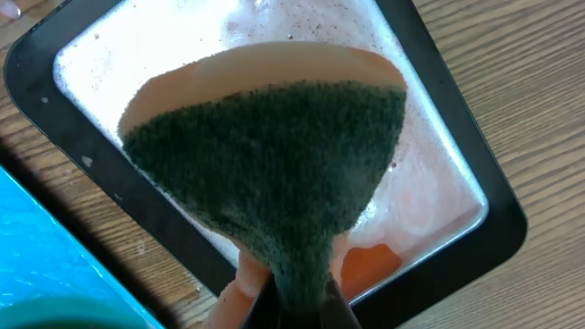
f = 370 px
The estimated depth of the sponge seen at (278, 168) from the camera is seven centimetres.
A straight line from the black-rimmed tray seen at (314, 9) to the sponge seen at (278, 168) would be seventeen centimetres long.
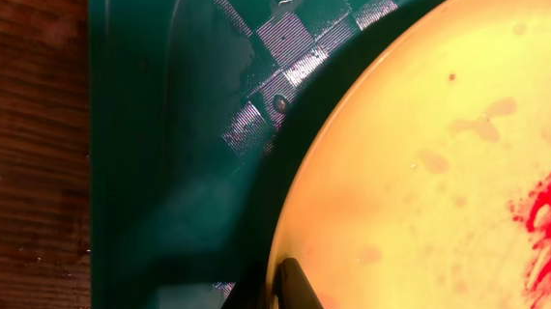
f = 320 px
The estimated depth of the wet tray seen at (155, 133) from the camera is nine centimetres.
A straight line from the wet tray seen at (155, 133) to the surface at (190, 131) would be one centimetre long.
